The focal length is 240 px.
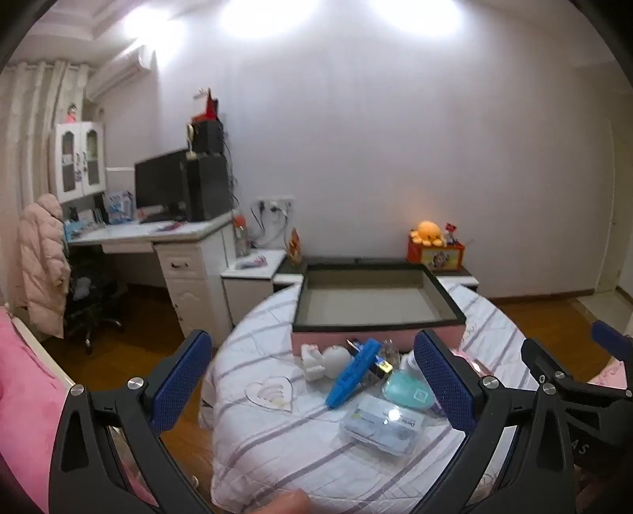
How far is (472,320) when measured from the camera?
0.399m

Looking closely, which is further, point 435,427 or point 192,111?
point 192,111

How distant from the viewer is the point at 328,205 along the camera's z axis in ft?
4.905

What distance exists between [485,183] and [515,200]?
0.327 meters

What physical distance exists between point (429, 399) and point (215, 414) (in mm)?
281

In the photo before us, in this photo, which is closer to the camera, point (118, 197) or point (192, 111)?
point (192, 111)

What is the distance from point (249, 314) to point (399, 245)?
1.282m

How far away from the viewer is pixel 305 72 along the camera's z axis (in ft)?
3.913

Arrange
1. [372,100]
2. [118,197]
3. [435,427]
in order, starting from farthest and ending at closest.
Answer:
[118,197] → [372,100] → [435,427]

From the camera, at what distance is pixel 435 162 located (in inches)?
51.30

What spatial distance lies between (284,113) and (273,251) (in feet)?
2.949

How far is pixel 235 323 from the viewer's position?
145.4 cm

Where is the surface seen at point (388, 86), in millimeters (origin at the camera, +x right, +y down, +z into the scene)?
(478, -1073, 1167)

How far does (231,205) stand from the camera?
1502 mm

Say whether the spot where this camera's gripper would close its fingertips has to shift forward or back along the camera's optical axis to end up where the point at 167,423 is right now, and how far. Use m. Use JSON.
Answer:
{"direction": "back", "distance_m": 0.071}

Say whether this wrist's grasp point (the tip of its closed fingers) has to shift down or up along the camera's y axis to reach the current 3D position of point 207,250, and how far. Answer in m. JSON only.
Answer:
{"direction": "up", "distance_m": 0.087}

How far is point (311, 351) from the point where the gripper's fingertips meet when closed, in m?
0.203

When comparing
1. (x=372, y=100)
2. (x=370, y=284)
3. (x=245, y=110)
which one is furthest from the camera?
(x=245, y=110)

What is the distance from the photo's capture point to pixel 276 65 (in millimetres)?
1187

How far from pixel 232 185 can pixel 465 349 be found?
1558 mm

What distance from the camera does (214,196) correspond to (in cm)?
130.8

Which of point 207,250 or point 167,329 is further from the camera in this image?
point 167,329

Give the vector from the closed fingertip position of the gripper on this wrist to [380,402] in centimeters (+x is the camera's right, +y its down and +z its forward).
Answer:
(8.0, 12.7, 10.6)

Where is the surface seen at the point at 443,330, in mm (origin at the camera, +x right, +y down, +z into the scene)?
(210, 111, 333)

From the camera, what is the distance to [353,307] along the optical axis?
480 millimetres

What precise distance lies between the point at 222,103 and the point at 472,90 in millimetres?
1706

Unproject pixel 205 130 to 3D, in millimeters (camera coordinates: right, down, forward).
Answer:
(-590, -728, 1133)
